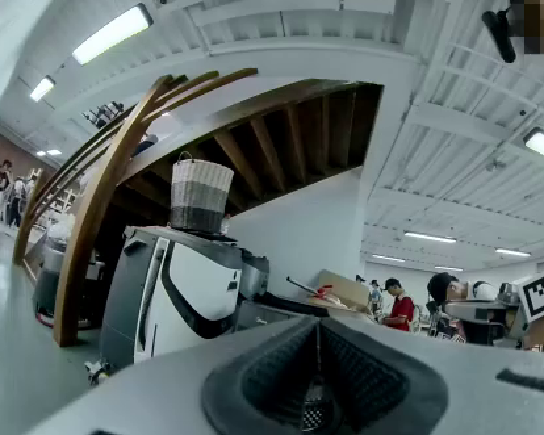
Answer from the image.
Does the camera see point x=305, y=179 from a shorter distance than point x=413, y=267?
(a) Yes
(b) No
a
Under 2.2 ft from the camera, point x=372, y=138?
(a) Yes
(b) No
b
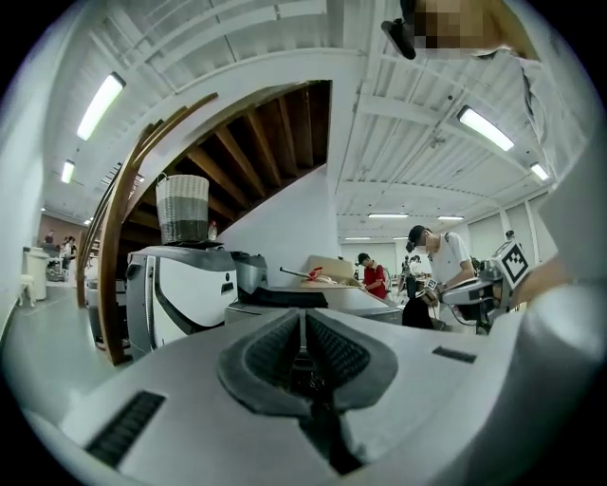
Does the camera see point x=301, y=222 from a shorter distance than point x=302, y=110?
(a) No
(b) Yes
a
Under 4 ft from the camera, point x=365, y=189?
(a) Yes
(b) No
b
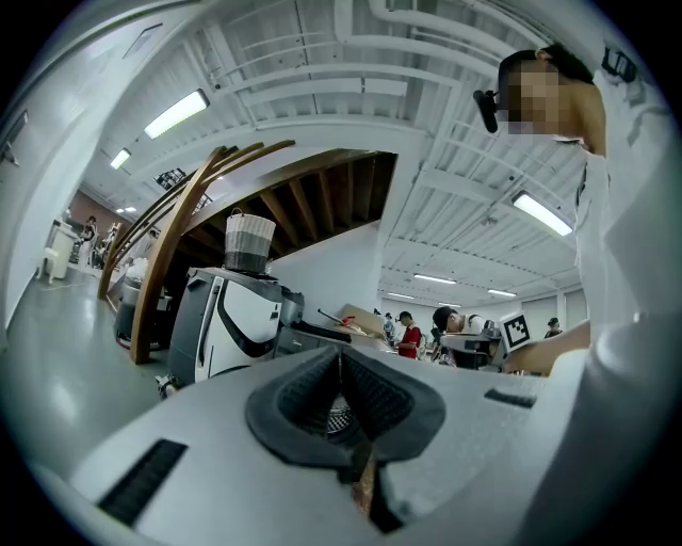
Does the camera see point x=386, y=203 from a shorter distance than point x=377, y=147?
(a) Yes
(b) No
b
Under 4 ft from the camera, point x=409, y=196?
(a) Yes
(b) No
b
